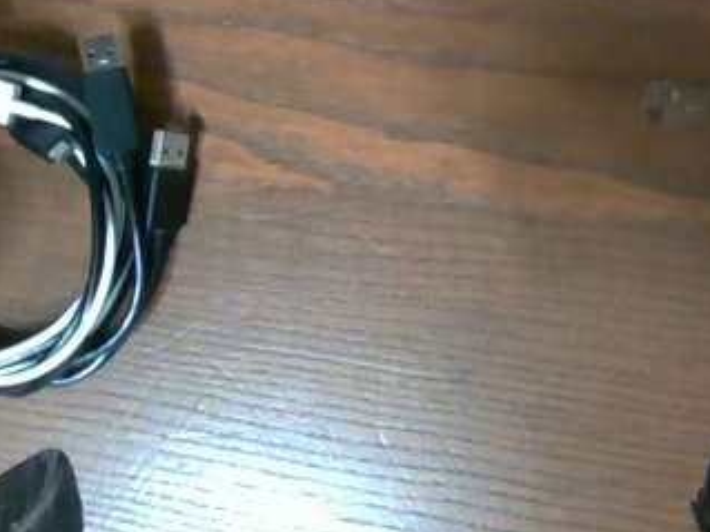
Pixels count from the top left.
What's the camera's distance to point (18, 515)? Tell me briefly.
Roughly 0.08 metres from the viewpoint.
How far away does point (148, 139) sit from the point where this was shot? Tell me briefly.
About 0.26 metres from the camera.
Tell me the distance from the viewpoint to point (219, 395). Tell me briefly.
About 0.25 metres.
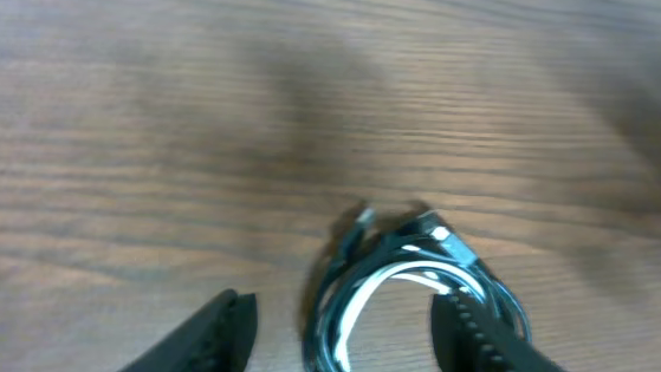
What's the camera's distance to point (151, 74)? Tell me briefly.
Roughly 0.26 metres from the viewpoint.
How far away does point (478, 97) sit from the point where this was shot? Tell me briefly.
About 0.29 metres from the camera.
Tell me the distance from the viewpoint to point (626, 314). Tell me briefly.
About 0.26 metres.
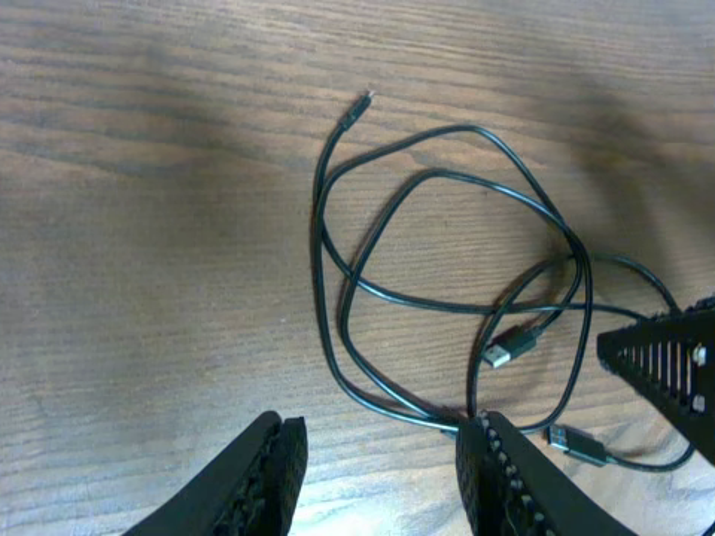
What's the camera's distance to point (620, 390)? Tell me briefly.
Roughly 0.31 metres from the viewpoint.
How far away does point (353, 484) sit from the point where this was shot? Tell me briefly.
About 0.25 metres from the camera.
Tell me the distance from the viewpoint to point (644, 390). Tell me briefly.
About 0.22 metres.
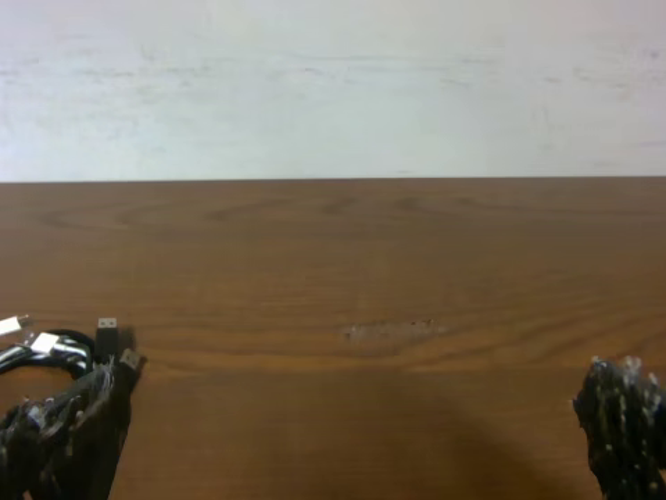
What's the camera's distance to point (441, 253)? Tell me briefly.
Roughly 0.46 metres from the viewpoint.
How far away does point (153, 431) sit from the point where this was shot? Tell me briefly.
About 0.29 metres from the camera.
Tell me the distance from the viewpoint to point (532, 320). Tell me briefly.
About 0.37 metres.
